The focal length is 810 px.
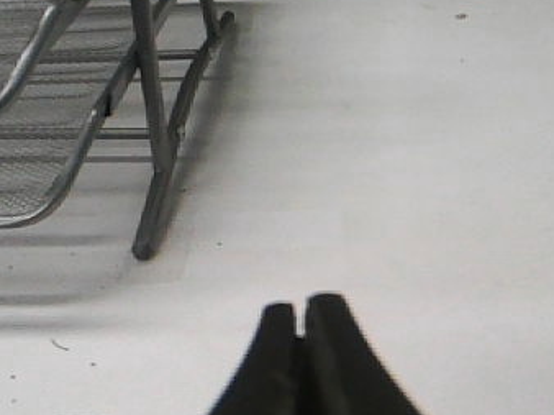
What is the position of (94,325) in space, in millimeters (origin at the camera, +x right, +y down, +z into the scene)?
(-81, 52, 366)

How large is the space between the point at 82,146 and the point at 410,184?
0.17 m

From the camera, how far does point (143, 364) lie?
0.34 meters

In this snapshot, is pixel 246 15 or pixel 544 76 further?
pixel 246 15

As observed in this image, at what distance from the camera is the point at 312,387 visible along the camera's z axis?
90mm

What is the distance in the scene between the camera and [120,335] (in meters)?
0.36

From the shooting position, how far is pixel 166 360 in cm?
34.5

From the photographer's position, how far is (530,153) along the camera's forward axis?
0.44 m

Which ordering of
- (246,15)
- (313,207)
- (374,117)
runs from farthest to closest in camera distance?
(246,15) > (374,117) > (313,207)

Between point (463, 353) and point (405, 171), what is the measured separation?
132 mm

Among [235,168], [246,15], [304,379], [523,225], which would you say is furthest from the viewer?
[246,15]

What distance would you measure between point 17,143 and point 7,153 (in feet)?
0.03

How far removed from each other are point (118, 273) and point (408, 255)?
13.9 cm

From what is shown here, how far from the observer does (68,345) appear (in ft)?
1.18

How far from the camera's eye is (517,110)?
0.48 m

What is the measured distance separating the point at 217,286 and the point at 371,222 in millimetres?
85

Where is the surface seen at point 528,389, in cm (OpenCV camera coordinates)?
(9.7, 6.9, 31.6)

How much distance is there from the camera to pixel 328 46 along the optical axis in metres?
0.57

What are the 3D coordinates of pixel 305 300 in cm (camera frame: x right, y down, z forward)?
(1.3, 4.2, 36.6)

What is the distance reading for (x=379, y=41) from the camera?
566 mm

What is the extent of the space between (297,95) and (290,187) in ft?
0.33

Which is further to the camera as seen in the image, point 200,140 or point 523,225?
point 200,140

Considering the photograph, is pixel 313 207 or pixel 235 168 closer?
pixel 313 207
